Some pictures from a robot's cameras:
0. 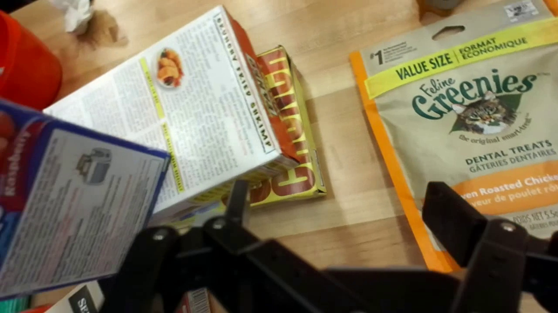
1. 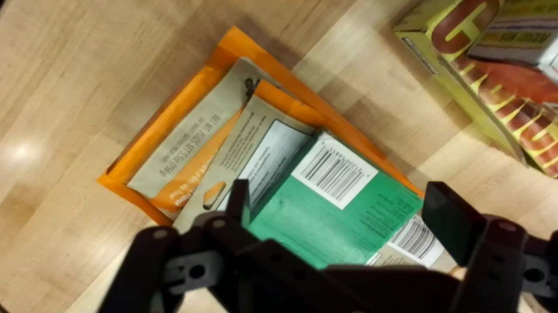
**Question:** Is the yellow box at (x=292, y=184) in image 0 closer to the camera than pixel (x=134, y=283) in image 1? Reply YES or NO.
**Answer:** NO

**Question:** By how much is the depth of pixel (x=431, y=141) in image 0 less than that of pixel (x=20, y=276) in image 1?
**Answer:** 4.2 centimetres

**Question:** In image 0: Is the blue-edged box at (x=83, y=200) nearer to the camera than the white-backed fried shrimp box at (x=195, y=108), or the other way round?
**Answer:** the blue-edged box

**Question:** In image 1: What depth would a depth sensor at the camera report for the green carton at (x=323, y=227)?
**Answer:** 22.0 centimetres

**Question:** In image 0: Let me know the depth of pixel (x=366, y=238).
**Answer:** 30.2 centimetres

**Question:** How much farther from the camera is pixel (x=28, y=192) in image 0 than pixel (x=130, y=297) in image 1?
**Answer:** 7.2 centimetres

